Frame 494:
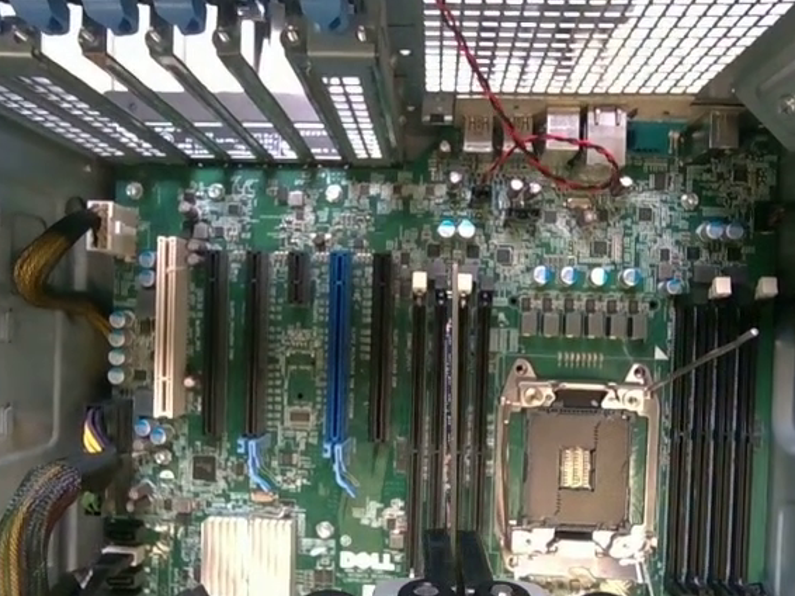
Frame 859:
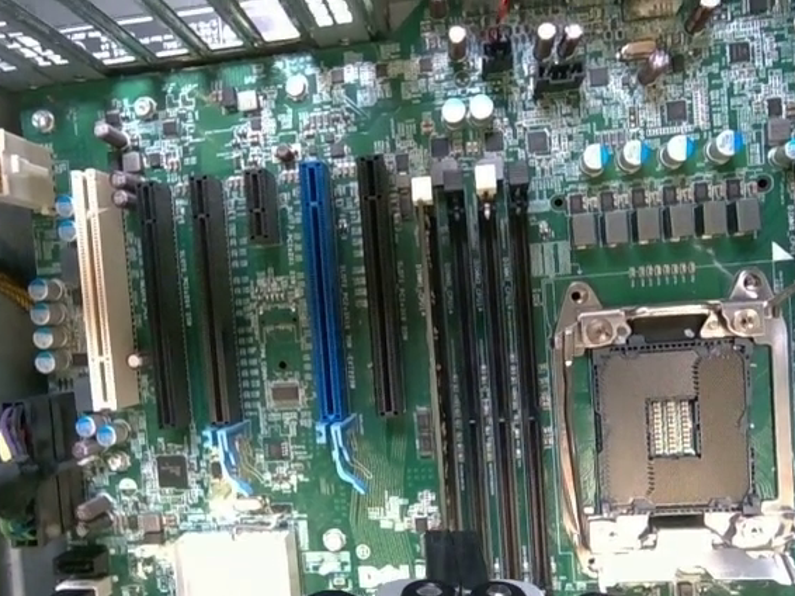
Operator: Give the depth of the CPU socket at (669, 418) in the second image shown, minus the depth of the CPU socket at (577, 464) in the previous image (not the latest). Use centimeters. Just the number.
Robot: -7.8
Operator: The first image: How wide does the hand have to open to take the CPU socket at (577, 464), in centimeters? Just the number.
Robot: 7.8
